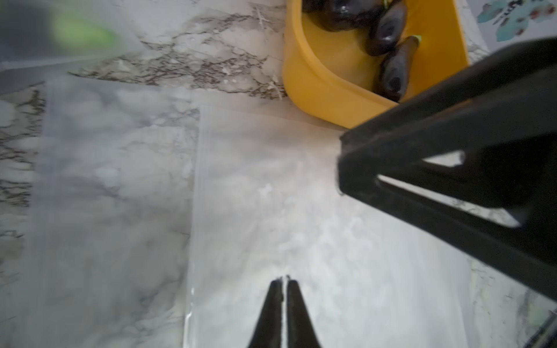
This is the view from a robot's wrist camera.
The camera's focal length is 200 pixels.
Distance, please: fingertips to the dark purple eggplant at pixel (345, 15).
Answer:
0.298 m
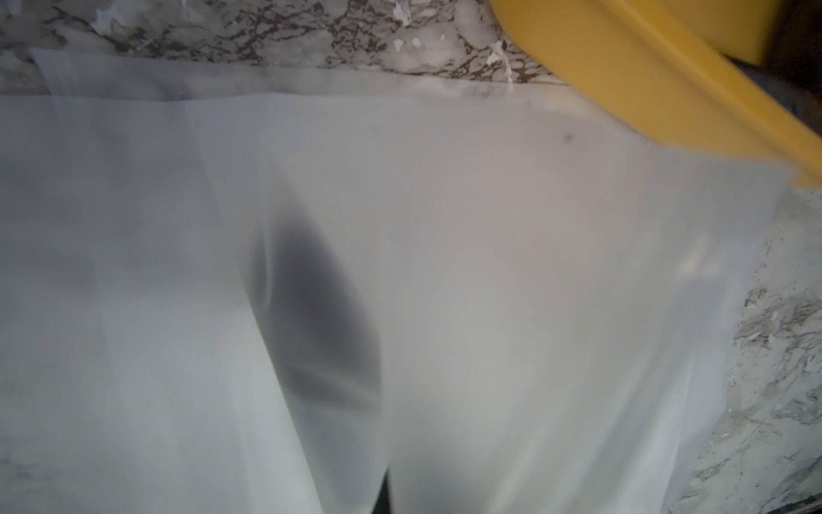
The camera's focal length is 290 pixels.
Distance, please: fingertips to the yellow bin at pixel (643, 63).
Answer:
0.170 m
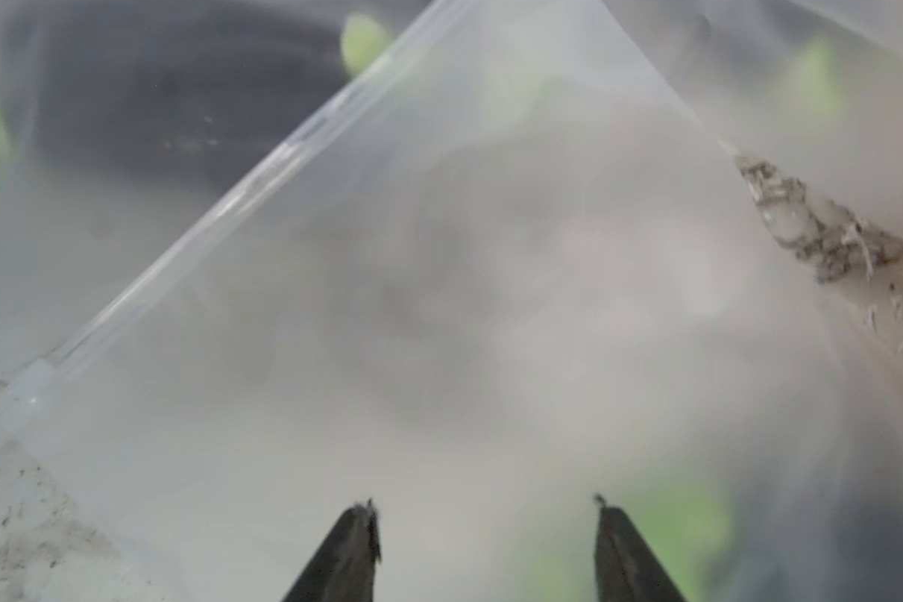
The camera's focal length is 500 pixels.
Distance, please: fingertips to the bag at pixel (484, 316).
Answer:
0.115 m
